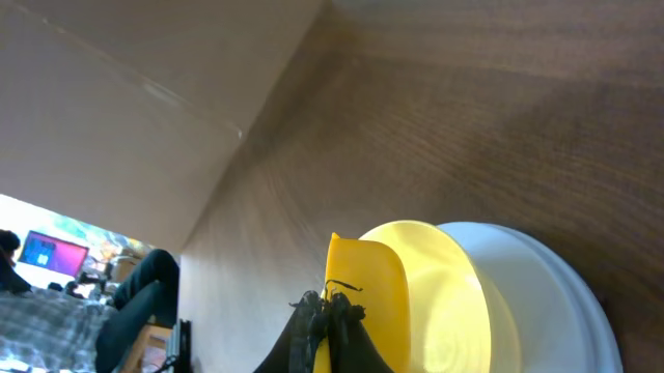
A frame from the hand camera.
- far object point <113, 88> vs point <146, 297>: point <146, 297>
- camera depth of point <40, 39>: 70cm
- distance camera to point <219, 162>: 92cm
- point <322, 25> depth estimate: 77cm
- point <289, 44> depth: 86cm
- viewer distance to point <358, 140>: 43cm
